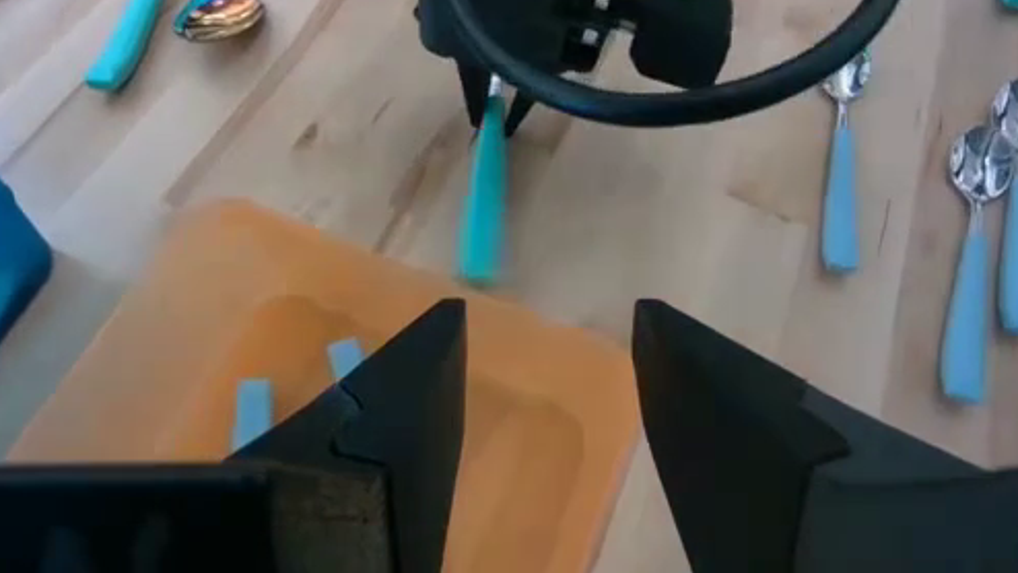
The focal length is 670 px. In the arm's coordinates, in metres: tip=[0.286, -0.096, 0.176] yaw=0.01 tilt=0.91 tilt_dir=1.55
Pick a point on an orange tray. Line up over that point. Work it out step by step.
Orange tray: pixel (258, 289)
Where the gripper would land: (499, 503)
Error right in the picture ≈ -0.113 m
Error up in the picture ≈ 0.093 m
Picture right, in the arm's axes = (cos(yaw), sin(yaw)) = (cos(0.01), sin(0.01)) = (1.000, 0.010)
Picture up, in the arm's axes = (-sin(yaw), cos(yaw)) = (-0.010, 1.000)
Move = error right × picture right + error up × picture up = -0.113 × (1.000, 0.010) + 0.093 × (-0.010, 1.000) = (-0.114, 0.092) m
Target = tip + move = (0.286, -0.096) + (-0.114, 0.092) = (0.172, -0.004) m
Distance to move = √((-0.114)² + 0.092²) = 0.146 m
Lined up before moving (within 0.02 m)? 0.146 ≥ 0.02, so no
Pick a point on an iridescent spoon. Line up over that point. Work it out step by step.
Iridescent spoon: pixel (229, 15)
Where the gripper would land: (499, 503)
Error right in the picture ≈ -0.158 m
Error up in the picture ≈ 0.263 m
Picture right, in the arm's axes = (cos(yaw), sin(yaw)) = (cos(0.01), sin(0.01)) = (1.000, 0.010)
Picture up, in the arm's axes = (-sin(yaw), cos(yaw)) = (-0.010, 1.000)
Move = error right × picture right + error up × picture up = -0.158 × (1.000, 0.010) + 0.263 × (-0.010, 1.000) = (-0.161, 0.261) m
Target = tip + move = (0.286, -0.096) + (-0.161, 0.261) = (0.125, 0.165) m
Distance to move = √((-0.161)² + 0.261²) = 0.307 m
Lined up before moving (within 0.02 m)? 0.307 ≥ 0.02, so no
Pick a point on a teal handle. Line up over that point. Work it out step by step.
Teal handle: pixel (110, 73)
Where the gripper would land: (499, 503)
Error right in the picture ≈ -0.218 m
Error up in the picture ≈ 0.219 m
Picture right, in the arm's axes = (cos(yaw), sin(yaw)) = (cos(0.01), sin(0.01)) = (1.000, 0.010)
Picture up, in the arm's axes = (-sin(yaw), cos(yaw)) = (-0.010, 1.000)
Move = error right × picture right + error up × picture up = -0.218 × (1.000, 0.010) + 0.219 × (-0.010, 1.000) = (-0.220, 0.217) m
Target = tip + move = (0.286, -0.096) + (-0.220, 0.217) = (0.066, 0.121) m
Distance to move = √((-0.220)² + 0.217²) = 0.309 m
Lined up before moving (within 0.02 m)? 0.309 ≥ 0.02, so no
